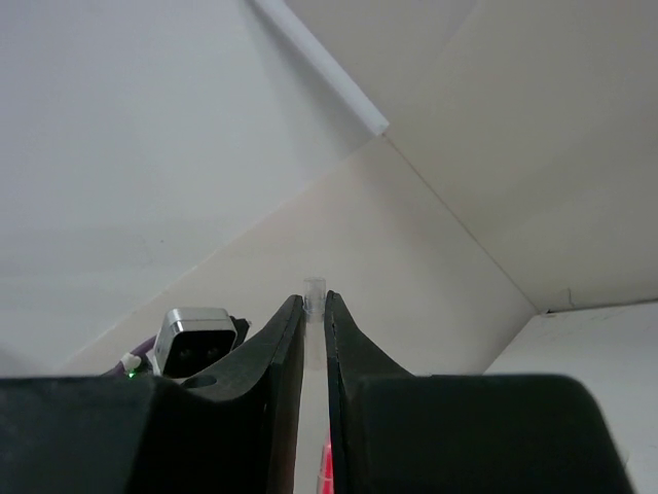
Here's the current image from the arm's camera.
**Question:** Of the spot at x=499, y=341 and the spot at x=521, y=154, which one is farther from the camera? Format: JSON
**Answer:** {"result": "spot at x=499, y=341"}

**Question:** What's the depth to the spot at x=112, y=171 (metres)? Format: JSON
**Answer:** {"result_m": 0.828}

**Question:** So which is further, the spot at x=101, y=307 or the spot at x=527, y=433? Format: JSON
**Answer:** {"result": "spot at x=101, y=307"}

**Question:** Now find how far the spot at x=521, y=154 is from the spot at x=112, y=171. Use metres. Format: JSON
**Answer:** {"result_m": 0.797}

